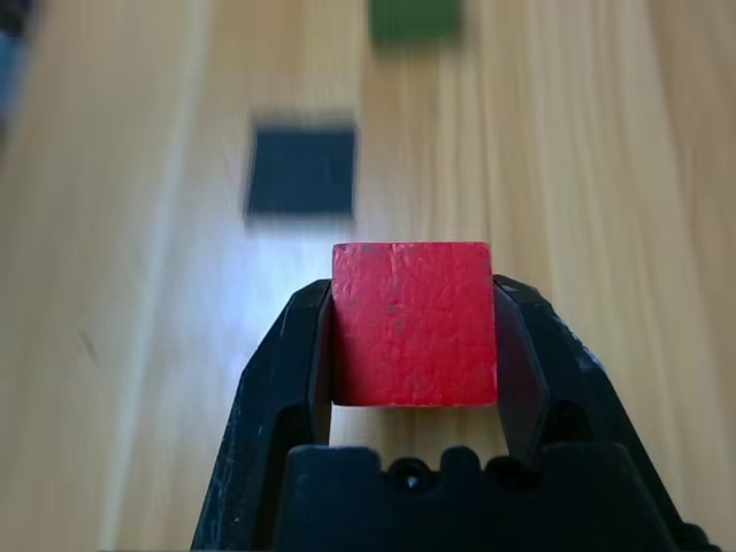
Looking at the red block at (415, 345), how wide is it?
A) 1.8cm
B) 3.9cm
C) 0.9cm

B

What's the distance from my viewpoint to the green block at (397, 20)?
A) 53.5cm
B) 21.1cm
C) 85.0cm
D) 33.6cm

B

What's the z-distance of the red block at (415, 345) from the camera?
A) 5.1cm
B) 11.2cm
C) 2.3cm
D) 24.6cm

B

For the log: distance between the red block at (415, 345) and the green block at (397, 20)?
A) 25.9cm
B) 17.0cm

B

